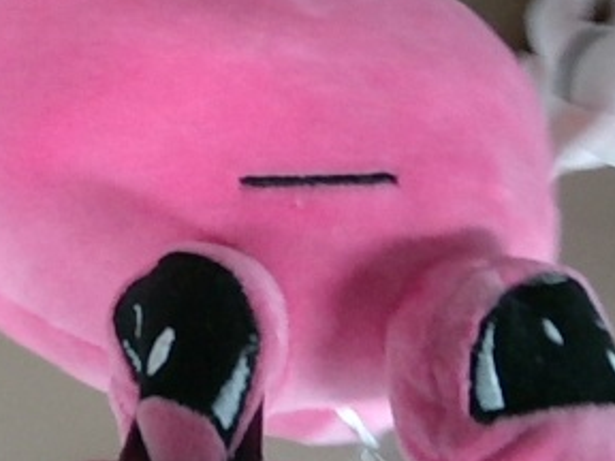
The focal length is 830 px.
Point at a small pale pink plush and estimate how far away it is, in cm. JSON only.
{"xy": [233, 171], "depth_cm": 17.5}
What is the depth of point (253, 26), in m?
0.190
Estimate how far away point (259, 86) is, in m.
0.181
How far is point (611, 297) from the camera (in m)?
0.671
